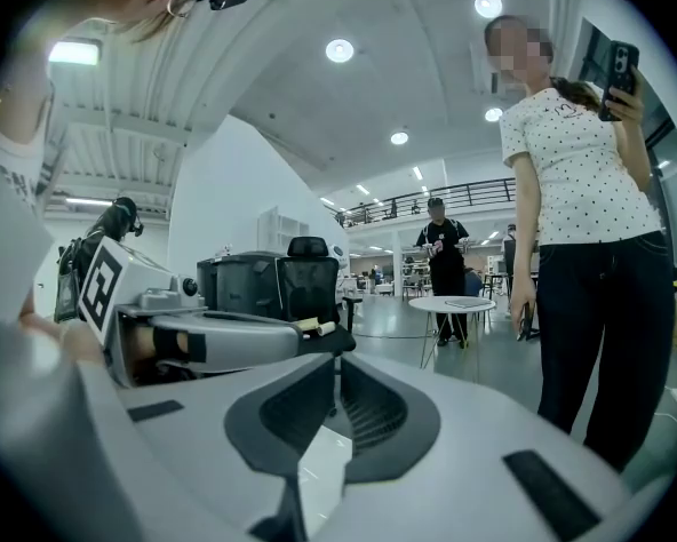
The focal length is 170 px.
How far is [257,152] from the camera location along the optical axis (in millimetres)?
2586

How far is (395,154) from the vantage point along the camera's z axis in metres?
5.296

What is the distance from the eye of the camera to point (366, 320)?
2.937m

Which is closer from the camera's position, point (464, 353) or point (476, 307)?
point (476, 307)

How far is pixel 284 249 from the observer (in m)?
2.720

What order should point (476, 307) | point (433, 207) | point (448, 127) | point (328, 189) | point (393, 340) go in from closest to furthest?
1. point (476, 307)
2. point (433, 207)
3. point (393, 340)
4. point (448, 127)
5. point (328, 189)

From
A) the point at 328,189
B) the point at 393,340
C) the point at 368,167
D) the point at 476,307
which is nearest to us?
the point at 476,307

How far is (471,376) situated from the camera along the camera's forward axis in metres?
1.009

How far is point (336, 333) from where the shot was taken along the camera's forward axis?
1.148 meters

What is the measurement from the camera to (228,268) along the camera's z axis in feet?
4.185

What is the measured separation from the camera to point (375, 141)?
4.895 meters

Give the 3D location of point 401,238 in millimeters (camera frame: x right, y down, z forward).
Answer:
(2187, -1128, 5640)

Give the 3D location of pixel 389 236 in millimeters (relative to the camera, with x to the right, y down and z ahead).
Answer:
(1777, -1224, 5782)

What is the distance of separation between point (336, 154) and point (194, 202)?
5.948m

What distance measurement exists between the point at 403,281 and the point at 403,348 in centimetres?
386.5

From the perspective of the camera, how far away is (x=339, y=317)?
4.626ft

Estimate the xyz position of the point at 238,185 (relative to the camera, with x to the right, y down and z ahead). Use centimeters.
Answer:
(-154.9, -130.8, 228.1)

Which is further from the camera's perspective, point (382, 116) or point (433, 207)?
point (382, 116)

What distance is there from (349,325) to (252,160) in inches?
119.99

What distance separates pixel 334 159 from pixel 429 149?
11.447 ft

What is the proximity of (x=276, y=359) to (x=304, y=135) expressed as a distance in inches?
261.43

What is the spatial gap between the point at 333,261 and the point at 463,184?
5.568 m

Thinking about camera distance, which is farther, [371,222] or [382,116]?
[371,222]
